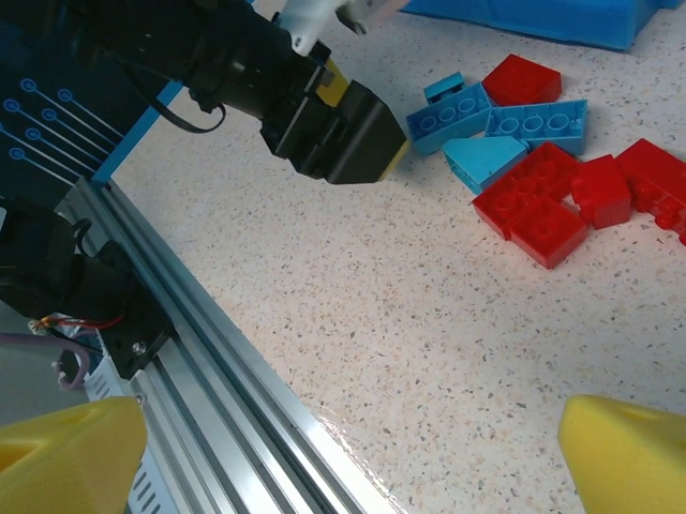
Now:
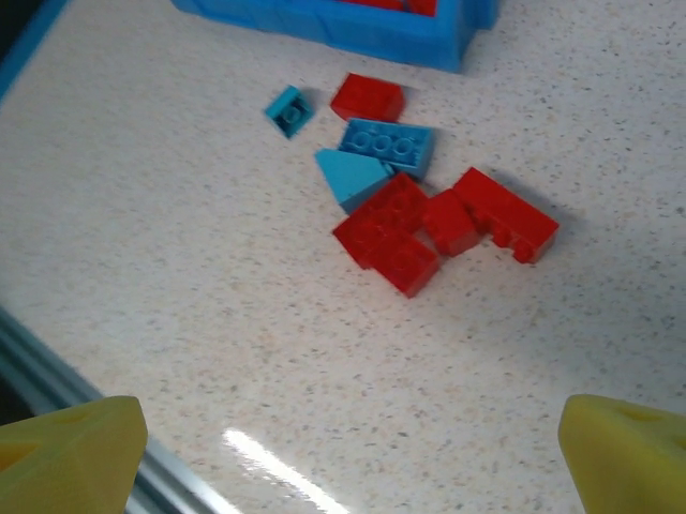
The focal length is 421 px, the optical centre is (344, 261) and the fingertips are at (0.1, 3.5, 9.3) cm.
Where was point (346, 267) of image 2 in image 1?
[482, 235]
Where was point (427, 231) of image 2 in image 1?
[574, 197]
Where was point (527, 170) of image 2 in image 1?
out of view
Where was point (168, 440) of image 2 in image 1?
[284, 372]
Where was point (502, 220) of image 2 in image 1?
[672, 195]
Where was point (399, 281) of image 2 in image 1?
[539, 249]
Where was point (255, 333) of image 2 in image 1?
[381, 287]
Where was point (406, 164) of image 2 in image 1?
[560, 136]
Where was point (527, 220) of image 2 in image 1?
out of view
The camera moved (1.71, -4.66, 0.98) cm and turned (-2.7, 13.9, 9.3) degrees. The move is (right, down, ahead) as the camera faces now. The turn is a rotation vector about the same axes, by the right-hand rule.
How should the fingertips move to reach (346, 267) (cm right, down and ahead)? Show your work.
Match in image 1: (482, 235)
Lens distortion: small
Without the rotation = (482, 235) rotated by (2.7, -13.9, -9.3) degrees = (369, 204)
Parallax in y = 204 - 267 = -63 px
Pixels from centre = 204 - 261 = -57 px
Depth = (focal length × move down - pixels from centre × move ahead) / parallax = (421 × (-4.66) - (-57) × 0.98) / (-63) = (-1961.86 - (-55.86)) / (-63) = -1906 / (-63) = 30.3 cm
Right of the camera = (x - centre x) × depth / focal length = (346 - 344) × 30.3 / 421 = 0.1 cm
Down from the camera = (y - centre y) × depth / focal length = (267 - 261) × 30.3 / 421 = 0.4 cm
From the fingertips = (right, down, depth) - fingertips = (0.1, 0.4, 30.3) - (0.1, 3.5, 9.3) = (0.0, -3.1, 21.0) cm
Between the fingers? no
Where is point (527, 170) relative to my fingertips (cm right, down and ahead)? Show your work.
Match in image 1: out of view, so can't triangulate
Depth ≈ 28.0 cm
Right of the camera = (x - centre x) × depth / focal length = (527 - 344) × 28.0 / 421 = 12.2 cm
Down from the camera = (y - centre y) × depth / focal length = (170 - 261) × 28.0 / 421 = -6.1 cm
From the fingertips = (right, down, depth) - fingertips = (12.2, -6.1, 28.0) - (0.1, 3.5, 9.3) = (12.1, -9.6, 18.7) cm
Between the fingers? no
